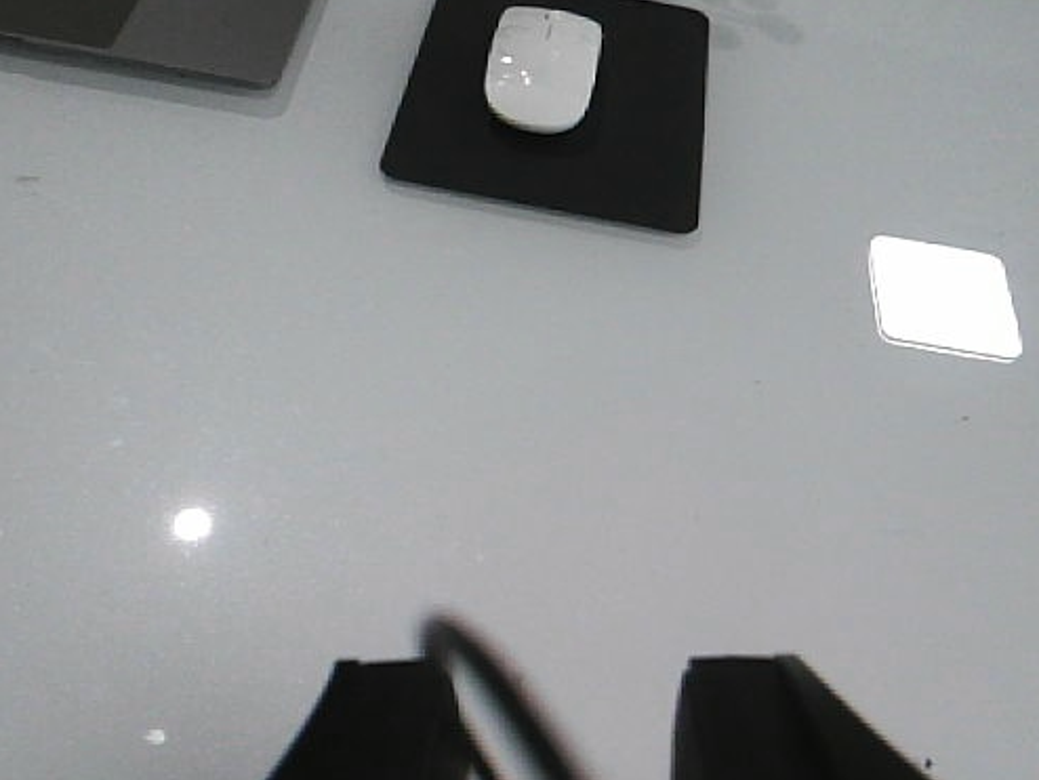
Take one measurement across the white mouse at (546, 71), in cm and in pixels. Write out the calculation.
True size: about 5.6 cm
Endpoints: (489, 61), (593, 79)
Size in pixels = sqrt((593 - 489)^2 + (79 - 61)^2) = 106 px
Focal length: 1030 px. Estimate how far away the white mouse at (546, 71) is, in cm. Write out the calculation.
Distance from the camera = focal length * true size / size in pixels = 1030 * 5.6 / 106 = 54.4 cm
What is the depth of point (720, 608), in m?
0.403
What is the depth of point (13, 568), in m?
0.372
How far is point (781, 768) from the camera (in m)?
0.093
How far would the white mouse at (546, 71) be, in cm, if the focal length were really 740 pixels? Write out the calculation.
Distance from the camera = focal length * true size / size in pixels = 740 * 5.6 / 106 = 39.1 cm
